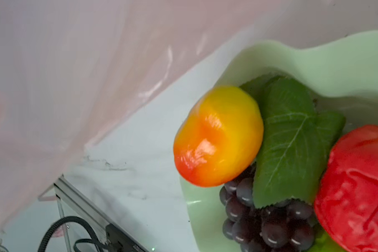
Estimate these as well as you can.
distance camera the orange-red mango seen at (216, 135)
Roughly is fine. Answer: 16 cm
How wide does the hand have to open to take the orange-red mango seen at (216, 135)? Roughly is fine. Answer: 5 cm
